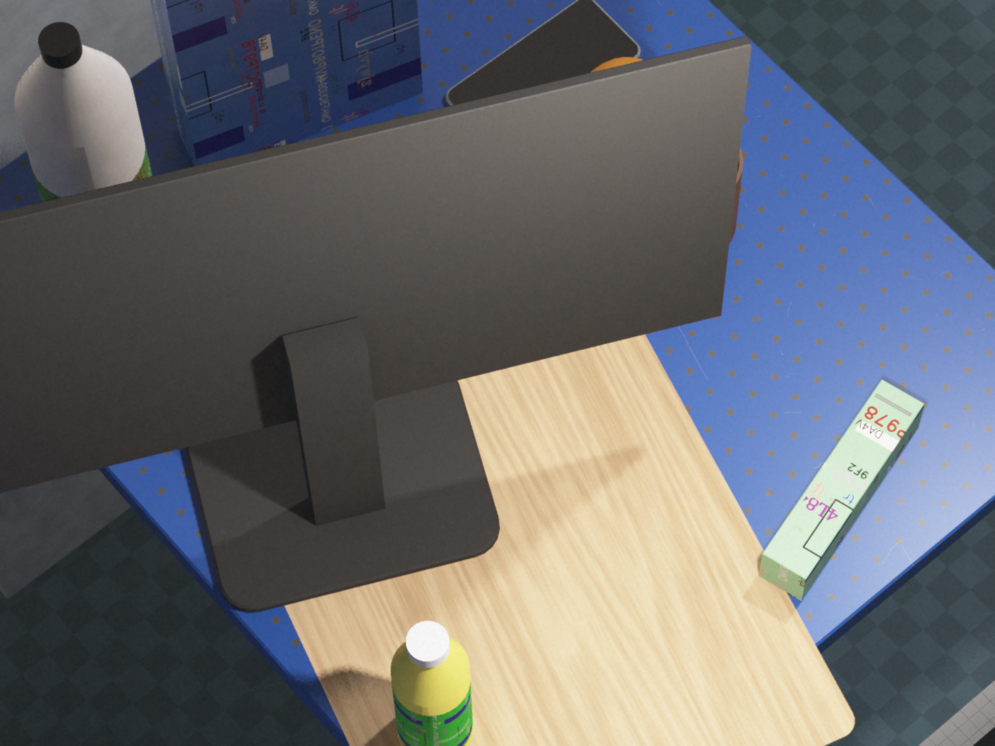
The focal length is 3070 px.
Operator: quick q: point (990, 122) farther from cam than the bottle at pixel (432, 689)? True or false?
Robot: true
Operator: Verify: the box at pixel (841, 490) has smaller depth from the camera than point (916, 632). True or false?
Robot: true
Operator: distance from camera to point (702, 252) in metres? Tell me briefly.
Robot: Relative to the camera, point (702, 252) sits at a depth of 2.19 m.
Operator: Work out whether point (154, 285) or point (953, 335) is the more distant one. Tell me briefly.
Robot: Comparing how far point (154, 285) and point (953, 335) are from the camera, the farther is point (953, 335).
